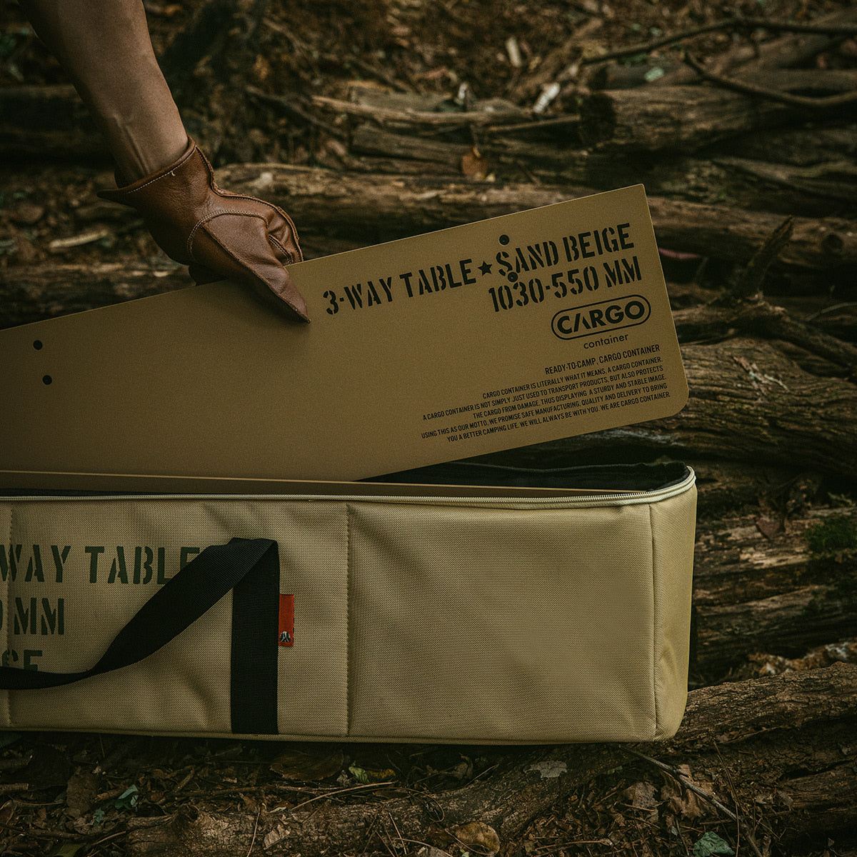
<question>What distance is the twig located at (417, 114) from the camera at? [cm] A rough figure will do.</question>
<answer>95 centimetres</answer>
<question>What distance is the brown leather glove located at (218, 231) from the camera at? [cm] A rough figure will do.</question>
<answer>59 centimetres</answer>
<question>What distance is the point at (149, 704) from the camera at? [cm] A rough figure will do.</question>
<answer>58 centimetres</answer>
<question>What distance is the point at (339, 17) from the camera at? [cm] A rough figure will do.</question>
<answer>124 centimetres</answer>
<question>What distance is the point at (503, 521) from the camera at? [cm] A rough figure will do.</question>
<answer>56 centimetres</answer>
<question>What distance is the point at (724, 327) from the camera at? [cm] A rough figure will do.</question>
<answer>77 centimetres</answer>
